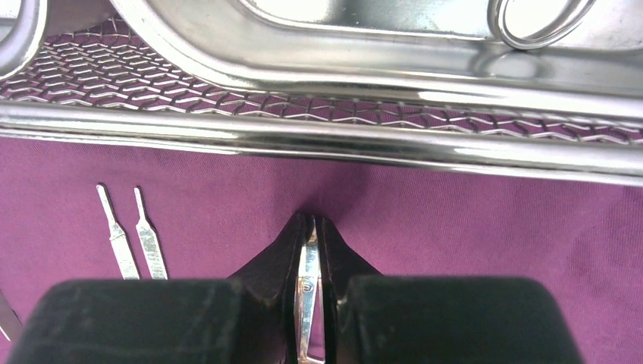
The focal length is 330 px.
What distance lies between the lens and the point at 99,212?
0.16 meters

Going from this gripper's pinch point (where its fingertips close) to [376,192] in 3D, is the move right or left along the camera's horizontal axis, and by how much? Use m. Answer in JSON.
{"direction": "right", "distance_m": 0.028}

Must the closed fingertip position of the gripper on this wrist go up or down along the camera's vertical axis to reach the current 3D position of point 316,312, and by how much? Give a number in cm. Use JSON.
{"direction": "down", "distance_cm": 5.1}

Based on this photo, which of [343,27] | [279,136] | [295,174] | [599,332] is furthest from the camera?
[599,332]

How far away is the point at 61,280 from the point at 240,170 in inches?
5.61

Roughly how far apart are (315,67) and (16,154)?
0.15 meters

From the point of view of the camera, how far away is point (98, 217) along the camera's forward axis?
0.16 metres

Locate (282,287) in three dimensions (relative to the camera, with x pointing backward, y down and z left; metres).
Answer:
(-0.073, 0.023, 0.008)

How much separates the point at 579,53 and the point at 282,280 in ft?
0.36

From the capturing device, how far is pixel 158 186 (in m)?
0.15

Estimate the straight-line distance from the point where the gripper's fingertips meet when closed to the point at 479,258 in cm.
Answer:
8.0

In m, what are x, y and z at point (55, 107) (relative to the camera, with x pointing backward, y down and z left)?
(-0.061, -0.015, 0.049)

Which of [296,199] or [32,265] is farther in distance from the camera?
[32,265]

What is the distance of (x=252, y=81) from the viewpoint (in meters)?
0.07

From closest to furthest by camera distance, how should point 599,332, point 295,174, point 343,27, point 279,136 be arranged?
point 279,136, point 343,27, point 295,174, point 599,332

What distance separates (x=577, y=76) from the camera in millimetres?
91

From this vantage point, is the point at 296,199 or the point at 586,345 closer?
the point at 296,199

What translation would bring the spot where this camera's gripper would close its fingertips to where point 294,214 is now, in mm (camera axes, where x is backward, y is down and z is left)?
(5, -5, 7)

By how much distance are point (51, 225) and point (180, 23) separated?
0.15 m

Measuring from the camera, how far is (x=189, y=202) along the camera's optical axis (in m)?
0.15

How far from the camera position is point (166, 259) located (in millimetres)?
172

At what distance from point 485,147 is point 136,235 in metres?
0.17

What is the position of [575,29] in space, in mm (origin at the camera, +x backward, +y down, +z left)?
(-97, -47, -77)

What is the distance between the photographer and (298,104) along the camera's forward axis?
66 millimetres

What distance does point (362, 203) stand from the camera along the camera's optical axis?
0.14m

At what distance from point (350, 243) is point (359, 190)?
0.098 ft

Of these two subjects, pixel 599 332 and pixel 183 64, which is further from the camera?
pixel 599 332
